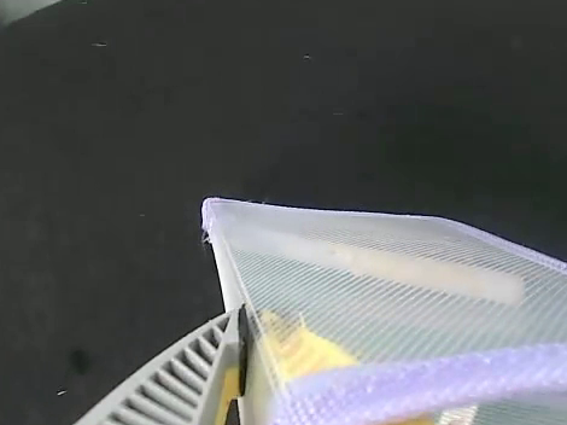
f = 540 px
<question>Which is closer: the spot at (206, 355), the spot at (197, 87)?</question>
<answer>Pretty sure it's the spot at (206, 355).</answer>
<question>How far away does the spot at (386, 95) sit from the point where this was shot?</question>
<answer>Roughly 42.0 cm.</answer>
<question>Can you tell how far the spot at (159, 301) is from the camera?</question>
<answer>Maybe 38.0 cm.</answer>
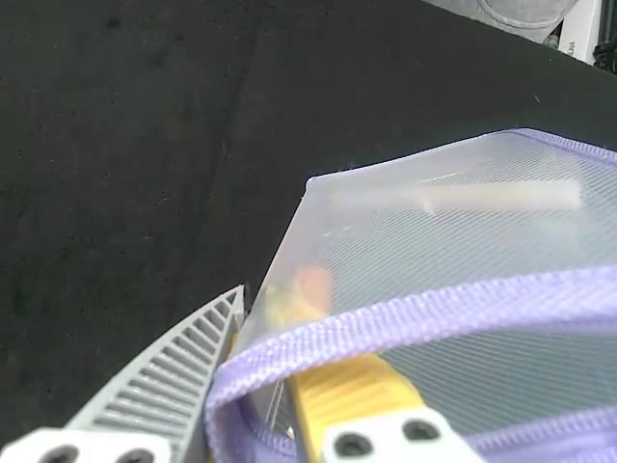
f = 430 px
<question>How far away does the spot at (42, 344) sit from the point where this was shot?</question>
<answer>Roughly 28.6 cm.</answer>
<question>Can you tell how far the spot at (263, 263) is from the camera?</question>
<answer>Maybe 29.5 cm.</answer>
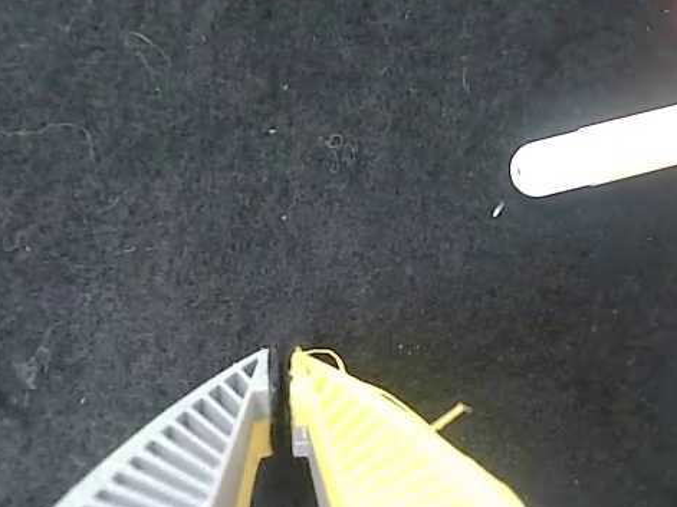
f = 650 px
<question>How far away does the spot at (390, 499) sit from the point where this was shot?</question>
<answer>Roughly 9.2 cm.</answer>
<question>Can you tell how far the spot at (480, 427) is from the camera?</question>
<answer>Maybe 15.7 cm.</answer>
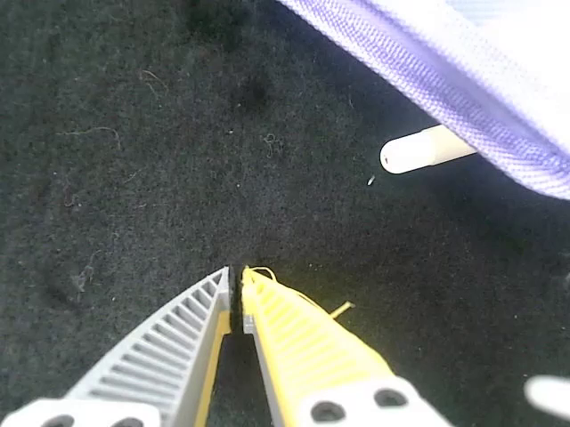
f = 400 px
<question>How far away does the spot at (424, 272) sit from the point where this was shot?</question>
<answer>Roughly 15.6 cm.</answer>
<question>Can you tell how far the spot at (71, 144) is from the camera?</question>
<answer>Maybe 15.6 cm.</answer>
